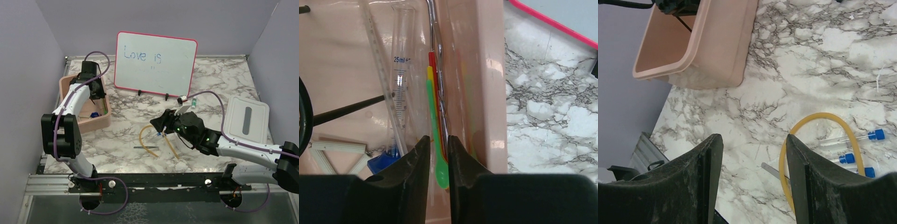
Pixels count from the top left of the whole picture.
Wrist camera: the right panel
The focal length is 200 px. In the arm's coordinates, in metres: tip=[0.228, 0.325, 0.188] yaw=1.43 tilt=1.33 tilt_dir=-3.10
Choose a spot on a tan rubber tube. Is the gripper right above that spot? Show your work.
Tan rubber tube: at (822, 116)
Going straight down, the gripper lands at: (831, 165)
Gap right in the image ~ -0.001 m
Gap up in the image ~ 0.071 m
Image right, in the arm's axes = (cos(yaw), sin(yaw)) = (cos(1.43), sin(1.43)) = (0.140, 0.990)
Image up, in the arm's axes = (-sin(yaw), cos(yaw)) = (-0.990, 0.140)
Move = gap right * image right + gap up * image up = -0.001 * (0.140, 0.990) + 0.071 * (-0.990, 0.140) = (-0.070, 0.009) m
New position = tip + move = (0.228, 0.325) + (-0.070, 0.009) = (0.158, 0.334) m
Distance to move = sqrt((-0.070)**2 + 0.009**2) = 0.071 m
Lined up (within 0.02 m)? 0.071 >= 0.02, so no
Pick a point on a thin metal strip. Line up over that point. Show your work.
Thin metal strip: at (769, 169)
Going straight down, the gripper lands at: (831, 165)
Gap right in the image ~ -0.101 m
Gap up in the image ~ 0.003 m
Image right, in the arm's axes = (cos(yaw), sin(yaw)) = (cos(1.43), sin(1.43)) = (0.140, 0.990)
Image up, in the arm's axes = (-sin(yaw), cos(yaw)) = (-0.990, 0.140)
Move = gap right * image right + gap up * image up = -0.101 * (0.140, 0.990) + 0.003 * (-0.990, 0.140) = (-0.017, -0.100) m
New position = tip + move = (0.228, 0.325) + (-0.017, -0.100) = (0.211, 0.225) m
Distance to move = sqrt((-0.017)**2 + (-0.100)**2) = 0.101 m
Lined up to begin with (within 0.02 m)? 0.101 >= 0.02, so no
